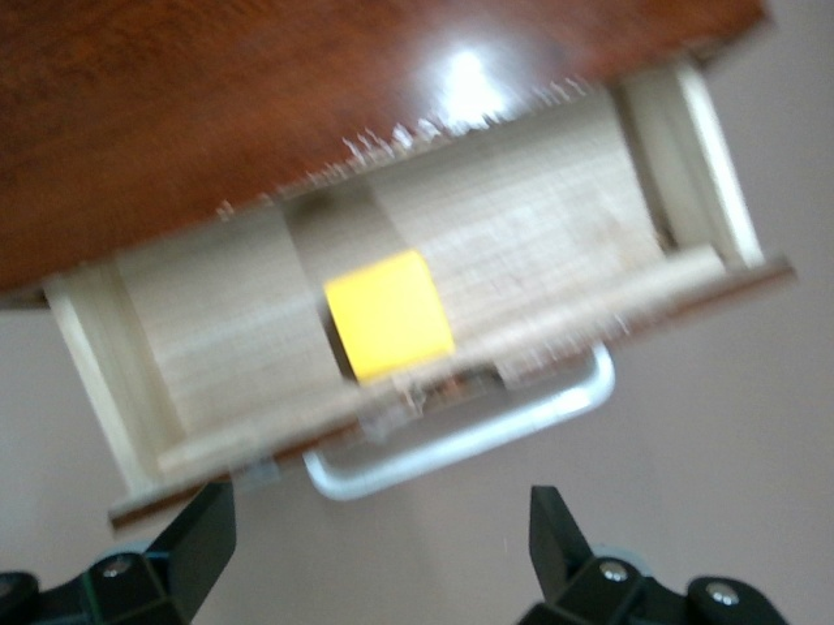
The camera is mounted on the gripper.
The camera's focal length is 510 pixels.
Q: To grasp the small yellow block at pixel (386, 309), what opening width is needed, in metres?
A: 0.049
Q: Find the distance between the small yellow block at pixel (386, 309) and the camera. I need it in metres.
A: 0.232
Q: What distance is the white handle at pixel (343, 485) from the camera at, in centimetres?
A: 31.1
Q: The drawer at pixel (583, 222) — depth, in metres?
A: 0.281
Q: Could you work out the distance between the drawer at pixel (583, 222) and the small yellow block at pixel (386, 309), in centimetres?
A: 12.7
